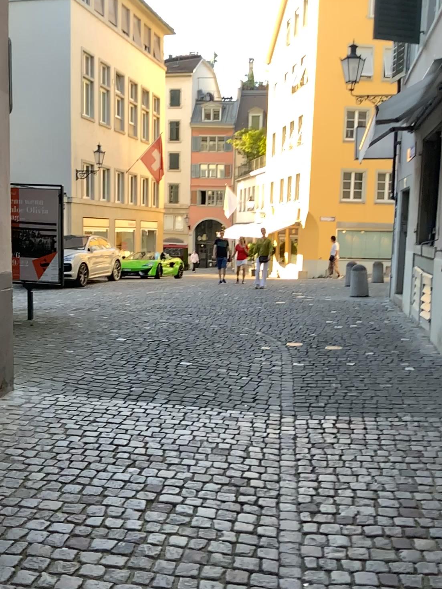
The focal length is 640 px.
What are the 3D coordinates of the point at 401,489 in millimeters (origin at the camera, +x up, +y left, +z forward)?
(-1002, -931, 3286)

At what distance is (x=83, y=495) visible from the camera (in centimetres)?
307

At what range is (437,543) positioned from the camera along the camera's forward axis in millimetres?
2716

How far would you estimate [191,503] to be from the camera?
10.1 ft

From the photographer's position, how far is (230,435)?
4.14 meters

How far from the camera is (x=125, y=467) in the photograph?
3451 millimetres

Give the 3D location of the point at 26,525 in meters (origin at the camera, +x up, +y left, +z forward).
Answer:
(-0.99, 0.83, 2.74)

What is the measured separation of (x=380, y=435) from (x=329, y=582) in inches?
72.0

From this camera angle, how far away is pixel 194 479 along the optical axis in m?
3.36

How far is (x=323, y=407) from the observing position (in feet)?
15.7

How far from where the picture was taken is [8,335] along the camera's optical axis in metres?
4.77

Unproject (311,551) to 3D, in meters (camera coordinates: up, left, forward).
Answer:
(-1.07, -0.38, 2.66)

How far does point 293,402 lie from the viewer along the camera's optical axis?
4.95 meters
